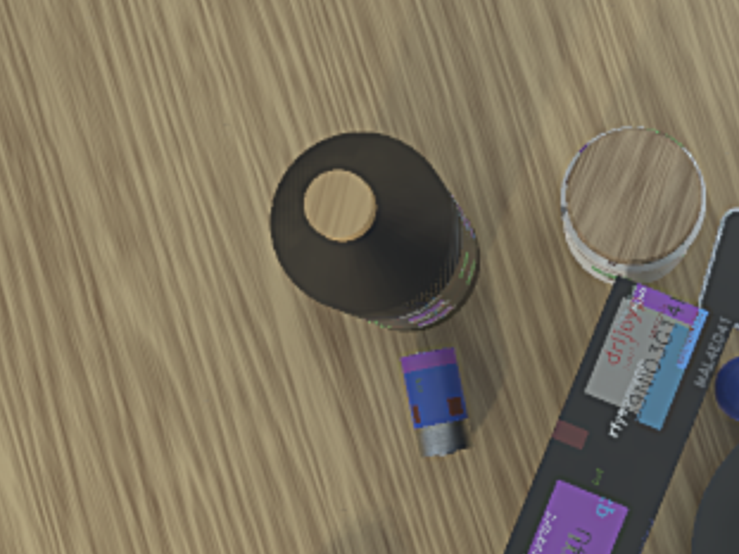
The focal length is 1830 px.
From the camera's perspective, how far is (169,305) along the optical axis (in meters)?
1.136

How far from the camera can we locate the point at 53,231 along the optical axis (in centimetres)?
114.7

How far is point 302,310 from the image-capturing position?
1126 millimetres

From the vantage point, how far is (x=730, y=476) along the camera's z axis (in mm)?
1068

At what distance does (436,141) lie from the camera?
112.3 centimetres

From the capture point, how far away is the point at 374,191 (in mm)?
833

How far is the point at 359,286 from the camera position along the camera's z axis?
0.866 meters
